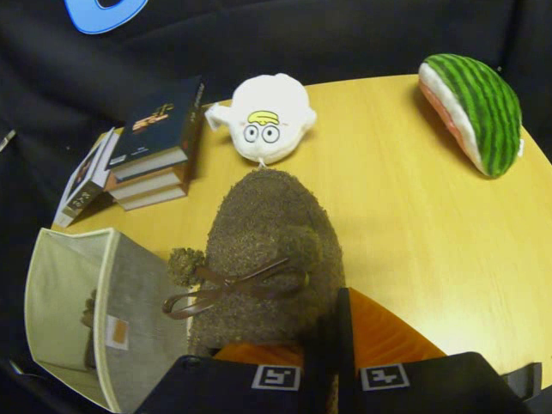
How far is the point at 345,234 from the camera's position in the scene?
38.9 cm

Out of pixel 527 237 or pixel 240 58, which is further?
pixel 240 58

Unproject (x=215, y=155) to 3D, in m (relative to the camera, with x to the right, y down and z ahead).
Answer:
(-0.129, -0.117, 0.569)

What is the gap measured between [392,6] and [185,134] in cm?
62.8

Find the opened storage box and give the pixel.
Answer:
(72, 289)

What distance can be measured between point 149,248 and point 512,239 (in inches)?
22.90

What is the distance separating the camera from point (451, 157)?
40.8 cm

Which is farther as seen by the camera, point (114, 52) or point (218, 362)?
point (114, 52)

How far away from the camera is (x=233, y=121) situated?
0.474 meters

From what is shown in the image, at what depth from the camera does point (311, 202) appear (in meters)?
0.164

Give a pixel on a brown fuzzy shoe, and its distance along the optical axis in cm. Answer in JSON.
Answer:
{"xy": [269, 254], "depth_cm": 13.1}

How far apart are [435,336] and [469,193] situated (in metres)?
0.252

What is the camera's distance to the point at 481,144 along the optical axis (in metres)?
0.324

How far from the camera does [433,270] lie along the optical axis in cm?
31.5

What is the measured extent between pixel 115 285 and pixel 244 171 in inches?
13.28

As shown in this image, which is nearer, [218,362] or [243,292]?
[218,362]

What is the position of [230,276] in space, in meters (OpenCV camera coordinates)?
(-0.022, 0.036, 0.126)

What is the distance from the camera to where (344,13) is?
0.534 metres

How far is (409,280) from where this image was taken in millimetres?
319
